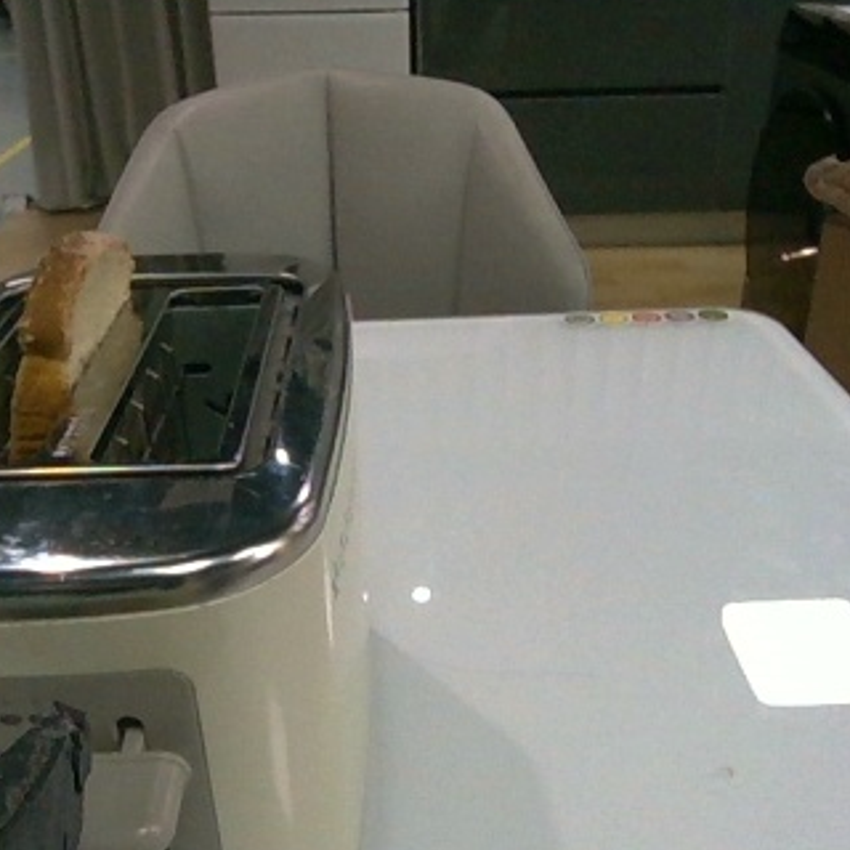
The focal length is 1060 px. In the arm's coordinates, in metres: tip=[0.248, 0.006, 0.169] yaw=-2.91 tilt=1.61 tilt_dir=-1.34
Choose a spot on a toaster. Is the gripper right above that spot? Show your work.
Toaster: at (73, 633)
Spot straight below the gripper: below the picture
Offset right in the picture ≈ -0.088 m
Offset up in the picture ≈ 0.130 m
Picture right, in the arm's axes = (cos(yaw), sin(yaw)) = (cos(-2.91), sin(-2.91)) = (-0.973, -0.230)
Picture up, in the arm's axes = (-sin(yaw), cos(yaw)) = (0.230, -0.973)
Move = offset right × picture right + offset up × picture up = -0.088 × (-0.973, -0.230) + 0.130 × (0.230, -0.973) = (0.116, -0.106) m
Goal = tip + move = (0.248, 0.006) + (0.116, -0.106) = (0.364, -0.100) m
Distance to move = √(0.116² + (-0.106)²) = 0.157 m
Lined up (within 0.02 m)? 0.157 ≥ 0.02, so no
